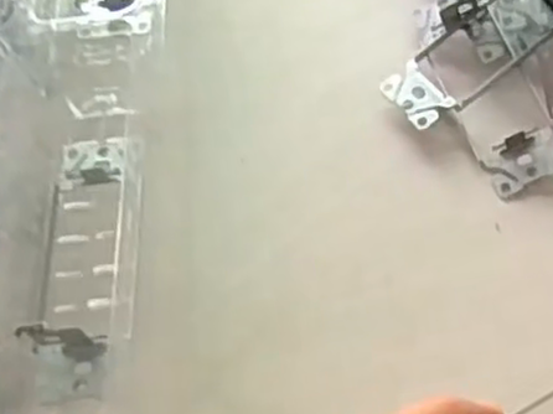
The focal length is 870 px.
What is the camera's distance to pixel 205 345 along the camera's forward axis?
1.147ft

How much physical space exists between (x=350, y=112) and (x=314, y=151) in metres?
0.026

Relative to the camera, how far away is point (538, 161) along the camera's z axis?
363 mm

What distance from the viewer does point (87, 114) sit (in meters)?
0.377

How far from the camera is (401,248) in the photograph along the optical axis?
0.363m

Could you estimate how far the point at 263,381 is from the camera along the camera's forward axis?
34.5 cm

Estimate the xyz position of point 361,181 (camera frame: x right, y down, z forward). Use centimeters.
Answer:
(3.7, -1.1, 37.9)

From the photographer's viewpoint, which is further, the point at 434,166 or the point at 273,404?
the point at 434,166

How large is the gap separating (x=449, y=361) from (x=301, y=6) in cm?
19.2

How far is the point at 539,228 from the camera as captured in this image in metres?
0.354

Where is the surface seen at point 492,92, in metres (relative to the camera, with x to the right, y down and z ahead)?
(0.099, -0.052, 0.387)

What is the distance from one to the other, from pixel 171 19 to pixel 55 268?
13.9 centimetres

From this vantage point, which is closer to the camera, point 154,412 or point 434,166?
point 154,412

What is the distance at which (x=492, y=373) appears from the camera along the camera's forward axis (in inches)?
13.02

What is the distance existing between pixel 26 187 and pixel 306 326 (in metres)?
0.123

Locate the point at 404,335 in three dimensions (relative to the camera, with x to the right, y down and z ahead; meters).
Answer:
(0.052, 0.051, 0.345)

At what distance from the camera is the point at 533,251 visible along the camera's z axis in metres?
0.350

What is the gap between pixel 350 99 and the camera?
39.5 centimetres

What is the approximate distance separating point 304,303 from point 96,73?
13.5cm

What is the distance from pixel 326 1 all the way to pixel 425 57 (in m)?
0.064
